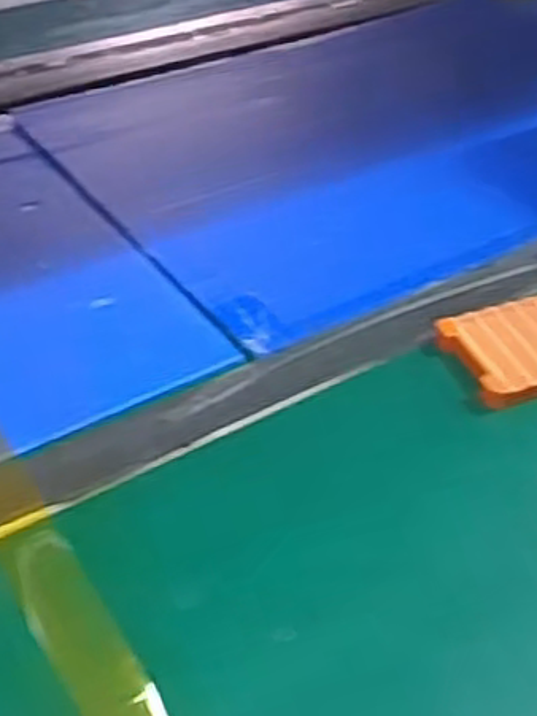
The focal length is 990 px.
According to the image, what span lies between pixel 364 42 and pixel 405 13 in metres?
0.090

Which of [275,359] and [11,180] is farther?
[11,180]

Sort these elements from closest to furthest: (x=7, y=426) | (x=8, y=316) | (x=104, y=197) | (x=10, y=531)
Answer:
(x=10, y=531), (x=7, y=426), (x=8, y=316), (x=104, y=197)

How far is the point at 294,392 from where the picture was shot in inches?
23.90

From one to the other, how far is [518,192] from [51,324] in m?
0.400

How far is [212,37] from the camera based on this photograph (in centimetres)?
100.1

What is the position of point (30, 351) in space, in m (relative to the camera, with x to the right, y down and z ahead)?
(-0.153, -0.005, 0.649)

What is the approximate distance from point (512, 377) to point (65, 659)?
0.314 meters

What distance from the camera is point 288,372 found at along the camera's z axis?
61.1 cm

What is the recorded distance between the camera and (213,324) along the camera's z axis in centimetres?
65.6

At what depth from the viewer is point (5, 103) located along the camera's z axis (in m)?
0.910

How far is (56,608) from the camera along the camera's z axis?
0.451 m

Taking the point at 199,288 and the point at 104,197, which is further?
the point at 104,197

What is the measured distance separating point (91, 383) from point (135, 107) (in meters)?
0.341

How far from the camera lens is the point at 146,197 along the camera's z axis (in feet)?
2.544

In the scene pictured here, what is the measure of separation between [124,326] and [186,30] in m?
0.468

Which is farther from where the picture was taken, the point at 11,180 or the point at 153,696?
the point at 11,180

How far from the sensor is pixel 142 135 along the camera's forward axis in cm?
84.2

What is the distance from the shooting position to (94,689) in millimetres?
435

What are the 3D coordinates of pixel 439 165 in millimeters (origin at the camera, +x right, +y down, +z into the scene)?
(144, -163, 822)

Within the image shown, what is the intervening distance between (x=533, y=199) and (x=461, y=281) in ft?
0.550

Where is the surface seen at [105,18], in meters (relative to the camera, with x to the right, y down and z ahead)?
(-0.177, -0.372, 1.075)

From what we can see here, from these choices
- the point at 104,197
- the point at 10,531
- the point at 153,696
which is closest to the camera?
the point at 153,696
